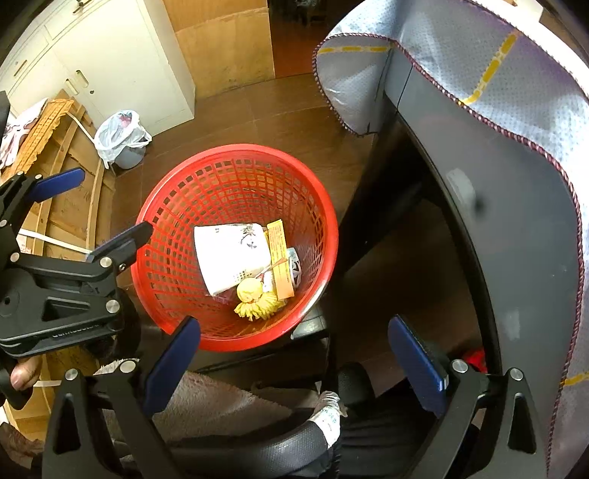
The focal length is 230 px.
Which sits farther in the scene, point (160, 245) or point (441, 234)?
point (441, 234)

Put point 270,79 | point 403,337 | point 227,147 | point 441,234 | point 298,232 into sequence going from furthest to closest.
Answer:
point 270,79
point 441,234
point 298,232
point 227,147
point 403,337

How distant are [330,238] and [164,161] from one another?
1.065m

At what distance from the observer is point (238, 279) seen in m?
0.274

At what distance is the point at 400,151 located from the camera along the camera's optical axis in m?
0.195

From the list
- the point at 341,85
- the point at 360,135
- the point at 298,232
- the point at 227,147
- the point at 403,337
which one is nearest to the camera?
the point at 403,337

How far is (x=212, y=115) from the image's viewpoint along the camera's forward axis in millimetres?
1067

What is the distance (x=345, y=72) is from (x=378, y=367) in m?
0.809

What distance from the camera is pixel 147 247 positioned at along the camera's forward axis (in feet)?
0.706

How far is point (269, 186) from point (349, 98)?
151 mm

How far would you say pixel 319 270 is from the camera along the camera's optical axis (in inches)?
8.02

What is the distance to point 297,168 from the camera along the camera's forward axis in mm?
236

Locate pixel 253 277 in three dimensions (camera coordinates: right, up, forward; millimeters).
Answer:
(-48, -46, 273)

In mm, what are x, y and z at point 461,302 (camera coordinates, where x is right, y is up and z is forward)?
(660, -237, 724)

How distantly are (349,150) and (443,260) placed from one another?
60.4cm

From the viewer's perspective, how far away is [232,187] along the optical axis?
288mm

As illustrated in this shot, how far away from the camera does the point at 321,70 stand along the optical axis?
0.145 metres

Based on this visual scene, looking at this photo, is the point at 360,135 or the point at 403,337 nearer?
the point at 403,337

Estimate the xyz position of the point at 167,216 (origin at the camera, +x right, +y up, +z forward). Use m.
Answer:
(-0.150, 0.028, 0.247)

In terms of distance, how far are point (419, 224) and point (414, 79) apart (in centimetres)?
82.5

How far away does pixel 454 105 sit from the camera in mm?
92

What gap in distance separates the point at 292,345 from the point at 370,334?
262 millimetres

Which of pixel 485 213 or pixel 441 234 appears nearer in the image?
pixel 485 213
